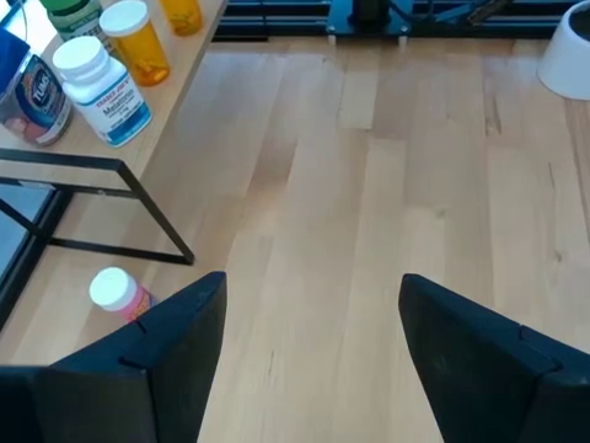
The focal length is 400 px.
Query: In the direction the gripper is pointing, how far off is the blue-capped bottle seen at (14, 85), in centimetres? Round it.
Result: 24 centimetres.
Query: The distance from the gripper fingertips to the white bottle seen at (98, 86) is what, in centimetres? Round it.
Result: 28 centimetres.
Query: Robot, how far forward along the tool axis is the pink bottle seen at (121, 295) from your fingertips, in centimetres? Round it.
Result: 22 centimetres.
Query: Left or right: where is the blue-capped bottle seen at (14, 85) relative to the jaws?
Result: Left.
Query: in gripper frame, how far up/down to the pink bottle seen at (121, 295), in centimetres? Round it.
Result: 13 centimetres down.
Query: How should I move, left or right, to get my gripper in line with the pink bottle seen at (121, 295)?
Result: Left.
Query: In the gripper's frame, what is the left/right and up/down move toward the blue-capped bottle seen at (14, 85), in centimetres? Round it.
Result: 23 centimetres to the left and 5 centimetres up.
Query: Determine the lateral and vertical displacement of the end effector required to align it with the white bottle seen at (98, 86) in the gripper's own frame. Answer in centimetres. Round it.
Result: 15 centimetres to the left and 5 centimetres up.
